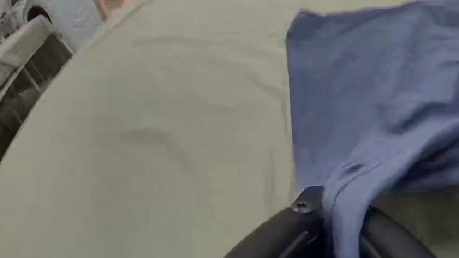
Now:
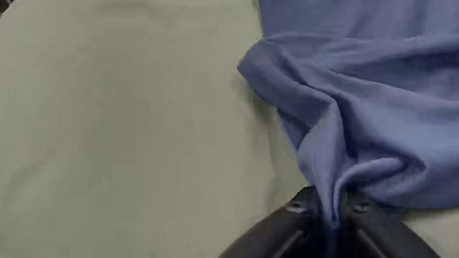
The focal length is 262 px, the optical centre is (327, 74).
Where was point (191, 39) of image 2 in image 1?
[218, 186]
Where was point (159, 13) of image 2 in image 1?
[184, 152]
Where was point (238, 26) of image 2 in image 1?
[258, 172]
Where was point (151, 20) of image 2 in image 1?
[178, 161]
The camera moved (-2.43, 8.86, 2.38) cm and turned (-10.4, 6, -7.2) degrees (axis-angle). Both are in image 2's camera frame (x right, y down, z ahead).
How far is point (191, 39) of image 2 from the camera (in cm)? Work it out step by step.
In image 1: (218, 186)
Lens distortion: too large to triangulate
Depth ~ 22.1 cm
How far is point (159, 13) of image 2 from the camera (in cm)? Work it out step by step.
In image 1: (184, 152)
Lens distortion: too large to triangulate
Depth ~ 24.6 cm
